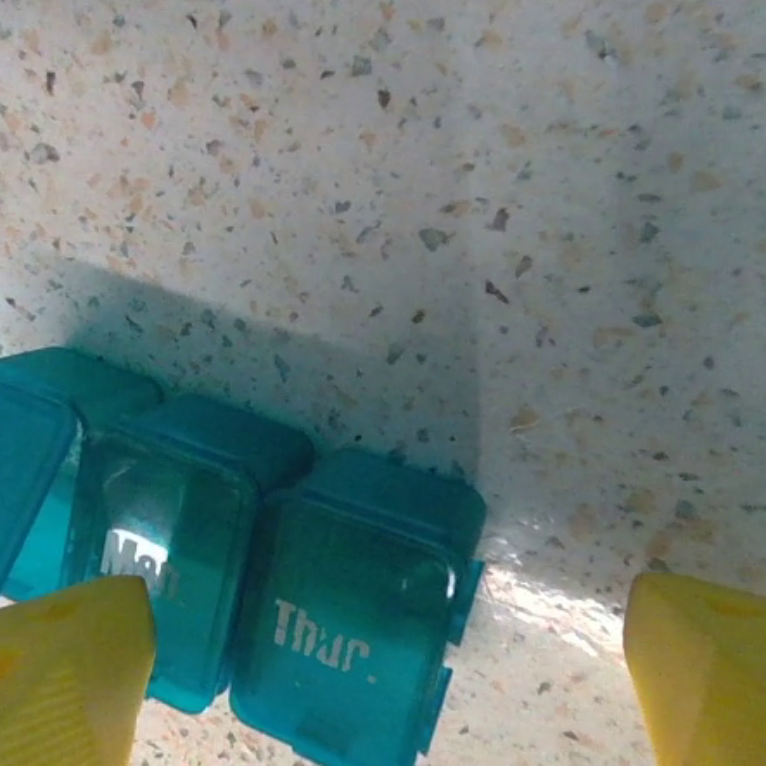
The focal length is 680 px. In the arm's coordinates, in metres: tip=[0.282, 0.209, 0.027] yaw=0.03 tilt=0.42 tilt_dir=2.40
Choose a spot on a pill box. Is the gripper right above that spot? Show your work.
Pill box: at (168, 507)
Going straight down, the gripper lands at: (387, 609)
Error right in the image ≈ -0.030 m
Error up in the image ≈ 0.014 m
Image right, in the arm's axes = (cos(yaw), sin(yaw)) = (cos(0.03), sin(0.03)) = (1.000, 0.030)
Image up, in the arm's axes = (-sin(yaw), cos(yaw)) = (-0.030, 1.000)
Move = error right · image right + error up · image up = -0.030 · (1.000, 0.030) + 0.014 · (-0.030, 1.000) = (-0.030, 0.013) m
Target = tip + move = (0.282, 0.209) + (-0.030, 0.013) = (0.252, 0.222) m
Distance to move = √((-0.030)² + 0.013²) = 0.033 m
Lined up (within 0.02 m)? 0.033 ≥ 0.02, so no
